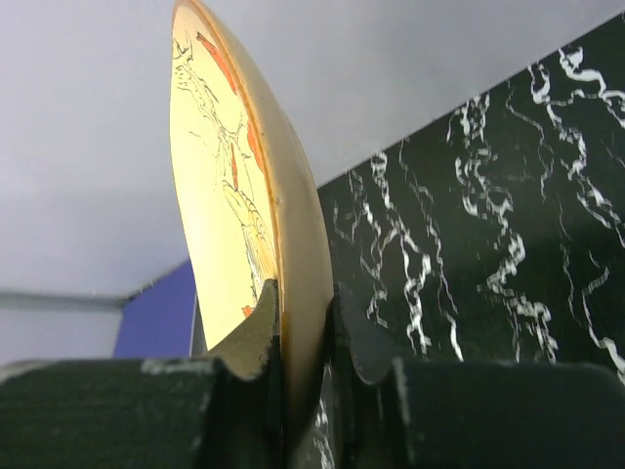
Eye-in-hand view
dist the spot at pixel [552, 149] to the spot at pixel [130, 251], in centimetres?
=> It's about 68.5cm.
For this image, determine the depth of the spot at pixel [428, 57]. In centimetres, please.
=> That's 41.8cm.
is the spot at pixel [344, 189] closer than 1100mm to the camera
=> Yes
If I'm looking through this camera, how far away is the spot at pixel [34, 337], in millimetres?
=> 776mm from the camera.
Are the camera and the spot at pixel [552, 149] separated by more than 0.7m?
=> No
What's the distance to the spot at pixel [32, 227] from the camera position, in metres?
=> I'd say 0.567m.
